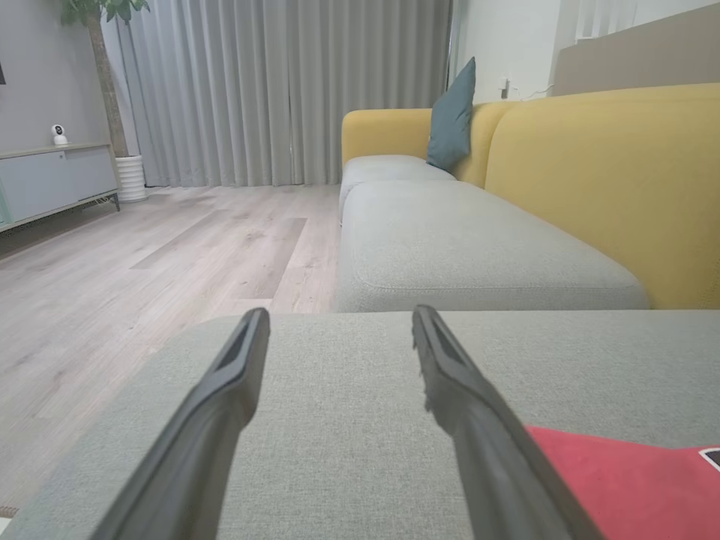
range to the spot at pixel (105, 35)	303 cm
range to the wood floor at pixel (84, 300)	133 cm
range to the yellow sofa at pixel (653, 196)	73 cm
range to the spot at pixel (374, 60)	346 cm
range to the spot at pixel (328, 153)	374 cm
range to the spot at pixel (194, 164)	370 cm
